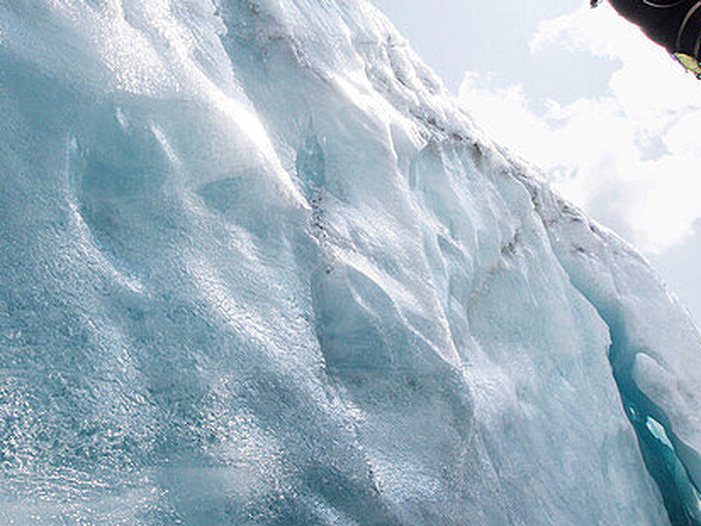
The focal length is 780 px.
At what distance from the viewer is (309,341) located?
2.33 m

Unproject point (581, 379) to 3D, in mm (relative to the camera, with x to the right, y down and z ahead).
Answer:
(1097, 538, 4280)

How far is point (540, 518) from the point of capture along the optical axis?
3274 millimetres

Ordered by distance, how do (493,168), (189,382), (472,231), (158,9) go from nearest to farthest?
(189,382)
(158,9)
(472,231)
(493,168)

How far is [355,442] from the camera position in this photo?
2315mm

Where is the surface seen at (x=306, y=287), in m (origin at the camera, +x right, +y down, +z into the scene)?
(-0.15, 0.06, 2.42)

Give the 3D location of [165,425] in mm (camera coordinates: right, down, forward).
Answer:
(-437, 361, 1819)

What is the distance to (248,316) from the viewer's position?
2123mm

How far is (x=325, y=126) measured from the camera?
10.1 ft

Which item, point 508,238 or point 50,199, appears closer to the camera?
point 50,199

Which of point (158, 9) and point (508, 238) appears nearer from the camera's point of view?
point (158, 9)

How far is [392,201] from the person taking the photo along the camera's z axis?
10.5 feet

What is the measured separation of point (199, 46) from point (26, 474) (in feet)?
5.13

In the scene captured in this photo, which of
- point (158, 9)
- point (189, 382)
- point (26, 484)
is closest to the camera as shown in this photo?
point (26, 484)

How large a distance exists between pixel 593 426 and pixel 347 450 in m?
2.19

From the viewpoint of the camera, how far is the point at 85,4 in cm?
201

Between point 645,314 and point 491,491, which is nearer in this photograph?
point 491,491

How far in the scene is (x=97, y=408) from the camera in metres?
1.69

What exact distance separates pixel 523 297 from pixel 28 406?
2.95 m

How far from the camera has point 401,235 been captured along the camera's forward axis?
311cm

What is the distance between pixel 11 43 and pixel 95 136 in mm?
313

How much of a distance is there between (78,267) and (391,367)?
3.81 feet

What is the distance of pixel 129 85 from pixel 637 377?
12.5 feet
